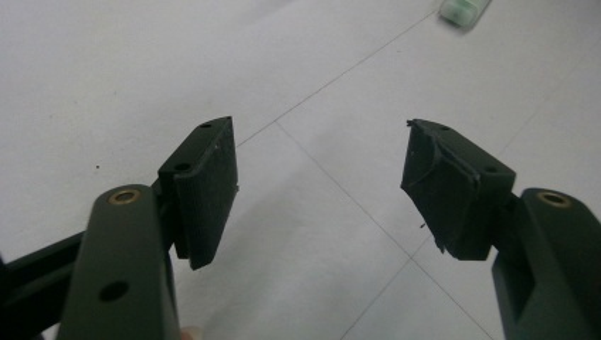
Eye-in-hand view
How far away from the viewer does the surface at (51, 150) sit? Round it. 5 inches
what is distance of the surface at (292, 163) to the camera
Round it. 6 inches
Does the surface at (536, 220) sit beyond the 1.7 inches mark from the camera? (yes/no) Yes
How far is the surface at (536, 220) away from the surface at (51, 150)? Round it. 7 inches
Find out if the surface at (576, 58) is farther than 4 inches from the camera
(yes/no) Yes
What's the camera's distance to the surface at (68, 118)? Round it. 6 inches
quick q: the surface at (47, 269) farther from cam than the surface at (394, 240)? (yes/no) No
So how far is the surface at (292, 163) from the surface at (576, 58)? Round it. 8 inches
